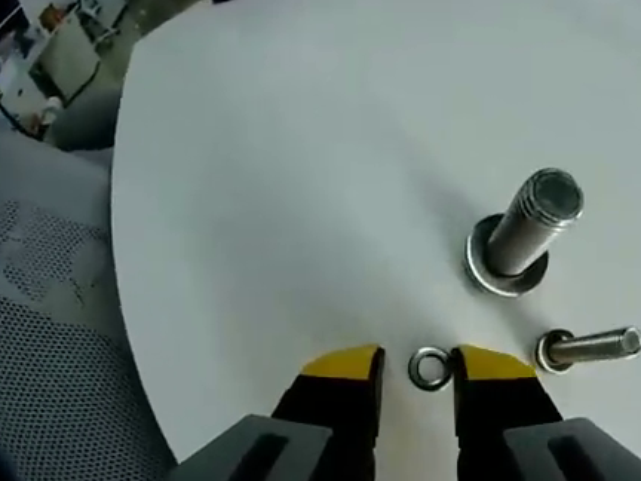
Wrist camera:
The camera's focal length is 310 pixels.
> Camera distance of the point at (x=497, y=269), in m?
Roughly 0.108 m
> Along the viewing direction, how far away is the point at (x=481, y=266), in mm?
Roughly 114 mm
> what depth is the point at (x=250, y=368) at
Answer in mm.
Roughly 139 mm
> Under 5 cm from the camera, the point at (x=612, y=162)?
No
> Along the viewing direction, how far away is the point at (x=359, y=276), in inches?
Roughly 5.6 in
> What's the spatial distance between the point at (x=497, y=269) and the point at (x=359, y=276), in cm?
Roughly 6.1 cm
